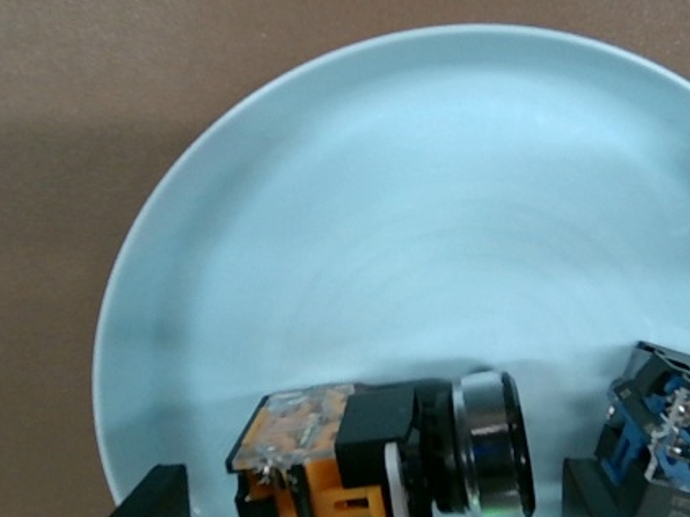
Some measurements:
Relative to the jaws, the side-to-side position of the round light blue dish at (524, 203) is 1.4 in right.
